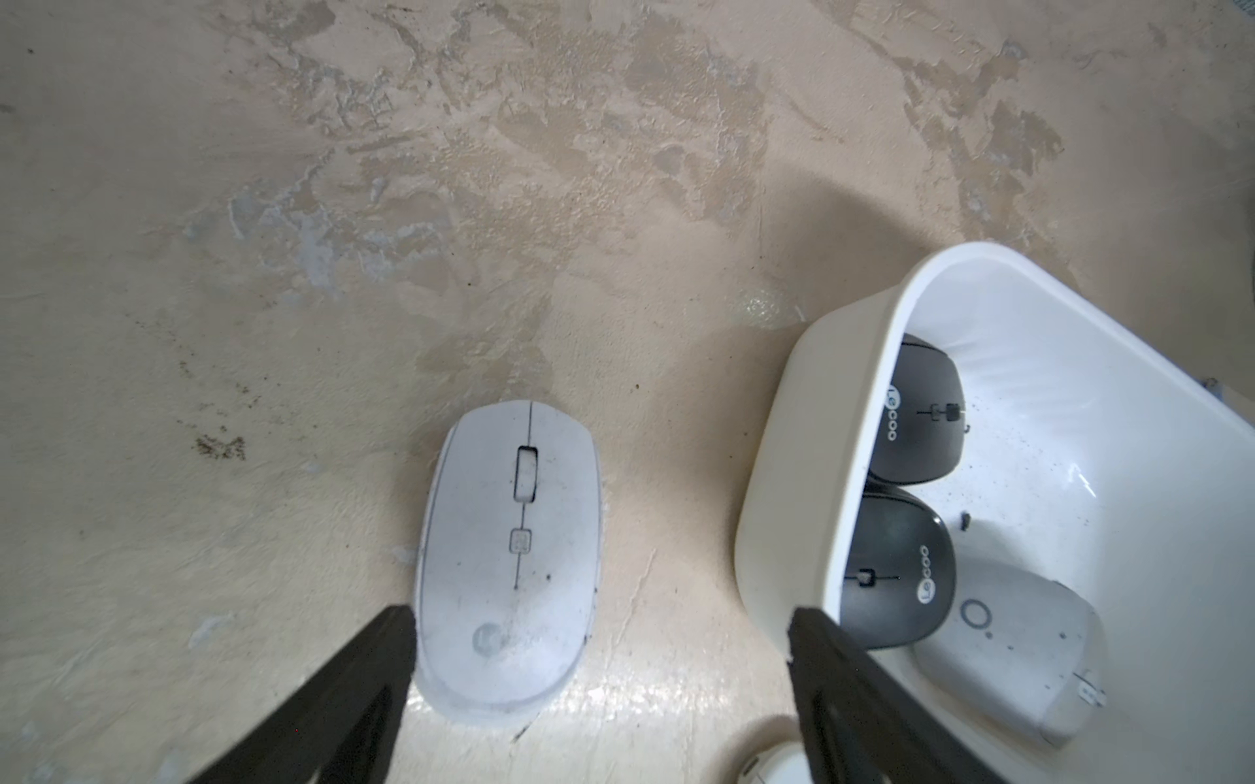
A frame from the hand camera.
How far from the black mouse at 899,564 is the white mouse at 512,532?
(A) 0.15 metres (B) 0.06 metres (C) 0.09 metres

A

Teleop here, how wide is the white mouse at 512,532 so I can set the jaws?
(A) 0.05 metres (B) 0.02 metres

A

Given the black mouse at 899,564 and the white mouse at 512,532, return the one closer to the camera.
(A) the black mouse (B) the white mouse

B

